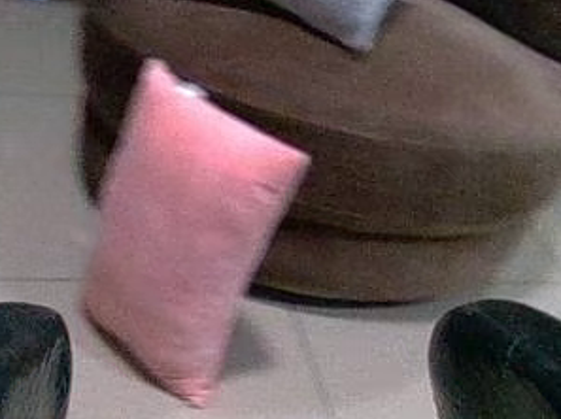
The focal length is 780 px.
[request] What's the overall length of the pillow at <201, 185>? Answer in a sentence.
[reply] I'd guess 33.3 centimetres.
